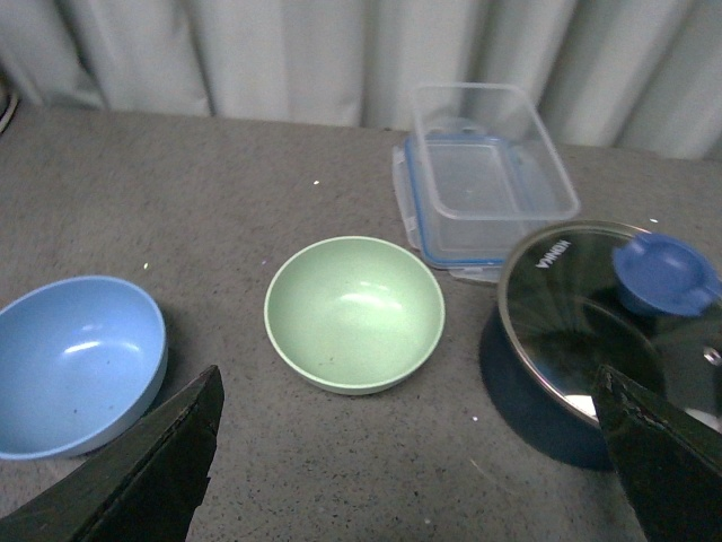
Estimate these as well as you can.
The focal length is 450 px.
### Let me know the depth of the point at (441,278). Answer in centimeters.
Looks like 43.6 cm.

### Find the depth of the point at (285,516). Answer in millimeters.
The depth is 302 mm.

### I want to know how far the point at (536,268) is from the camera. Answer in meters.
Somewhere near 0.327 m.

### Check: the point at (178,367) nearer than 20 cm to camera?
No

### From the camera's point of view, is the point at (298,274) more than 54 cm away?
No

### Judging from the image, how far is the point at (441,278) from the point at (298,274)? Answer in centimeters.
Around 14.6 cm.

